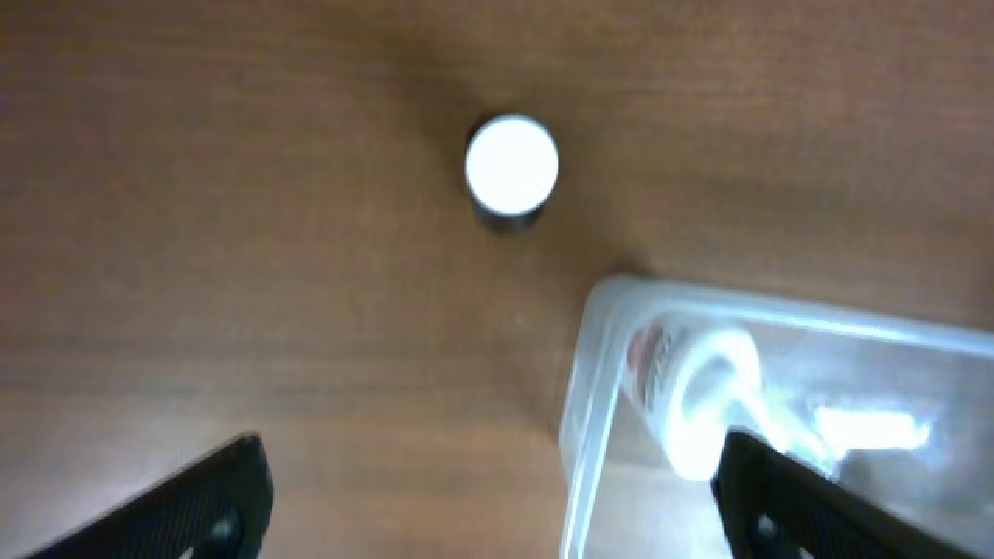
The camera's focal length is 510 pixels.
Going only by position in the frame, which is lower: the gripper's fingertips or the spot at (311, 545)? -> The spot at (311, 545).
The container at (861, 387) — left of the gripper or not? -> No.
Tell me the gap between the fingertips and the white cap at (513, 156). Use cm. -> 9.8
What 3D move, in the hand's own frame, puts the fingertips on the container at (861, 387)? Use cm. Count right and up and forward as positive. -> 21.4, -11.4, 16.7
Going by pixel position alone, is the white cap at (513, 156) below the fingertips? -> No.
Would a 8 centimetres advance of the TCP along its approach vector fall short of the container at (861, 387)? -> Yes.
